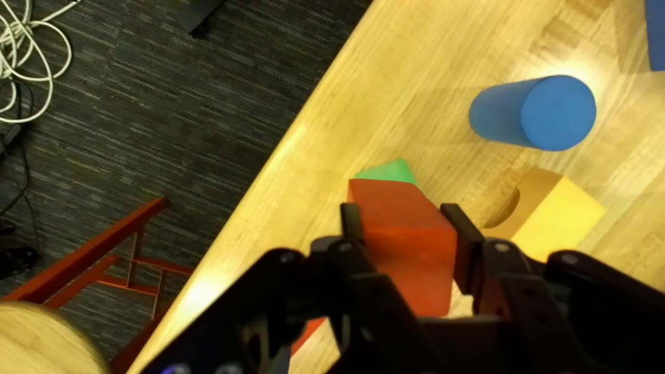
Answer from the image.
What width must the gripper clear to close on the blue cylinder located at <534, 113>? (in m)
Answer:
Around 0.036 m, I'd say.
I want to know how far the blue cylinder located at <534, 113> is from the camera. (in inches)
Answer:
7.4 in, roughly.
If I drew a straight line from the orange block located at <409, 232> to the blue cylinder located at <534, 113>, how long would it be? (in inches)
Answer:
4.0 in or so.
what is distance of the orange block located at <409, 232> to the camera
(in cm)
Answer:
Maybe 13.8 cm.
